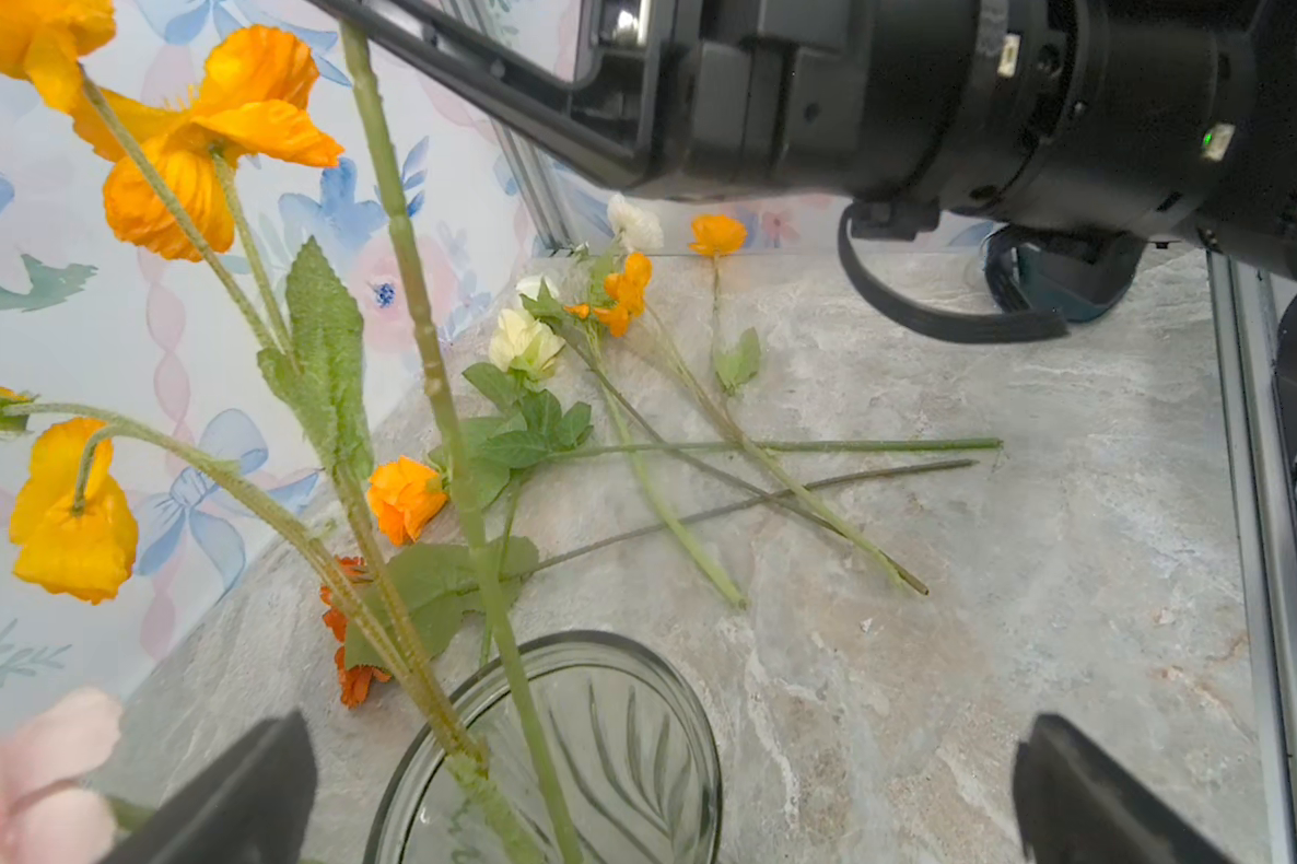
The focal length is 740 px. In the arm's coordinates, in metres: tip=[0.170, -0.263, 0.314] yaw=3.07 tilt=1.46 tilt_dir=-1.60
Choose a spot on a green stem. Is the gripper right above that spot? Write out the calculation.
Green stem: at (944, 465)
Where the gripper would land: below the image
Error right in the image ≈ 0.105 m
Error up in the image ≈ 0.315 m
Image right, in the arm's axes = (cos(yaw), sin(yaw)) = (cos(3.07), sin(3.07)) = (-0.997, 0.072)
Image up, in the arm's axes = (-sin(yaw), cos(yaw)) = (-0.072, -0.997)
Move = error right × image right + error up × image up = 0.105 × (-0.997, 0.072) + 0.315 × (-0.072, -0.997) = (-0.127, -0.306) m
Target = tip + move = (0.170, -0.263) + (-0.127, -0.306) = (0.043, -0.569) m
Distance to move = √((-0.127)² + (-0.306)²) = 0.331 m
Lined up (within 0.02 m)? 0.331 ≥ 0.02, so no
